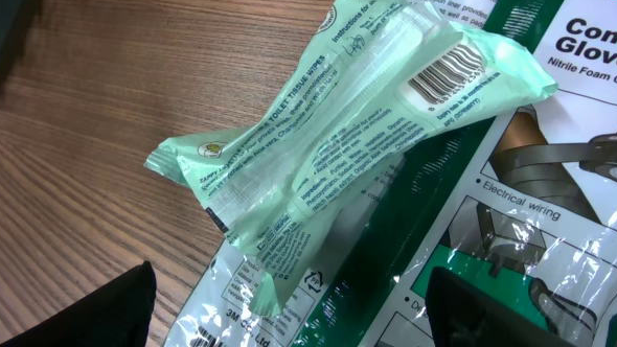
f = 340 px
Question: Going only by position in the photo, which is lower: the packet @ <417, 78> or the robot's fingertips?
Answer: the robot's fingertips

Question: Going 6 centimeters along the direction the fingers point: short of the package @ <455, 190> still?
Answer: no

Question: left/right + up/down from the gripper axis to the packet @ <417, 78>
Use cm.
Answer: right: 4.0 centimeters and up: 4.9 centimeters

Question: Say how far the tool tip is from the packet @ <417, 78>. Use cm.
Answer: roughly 7.4 centimeters

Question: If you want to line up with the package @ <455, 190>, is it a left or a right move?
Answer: right

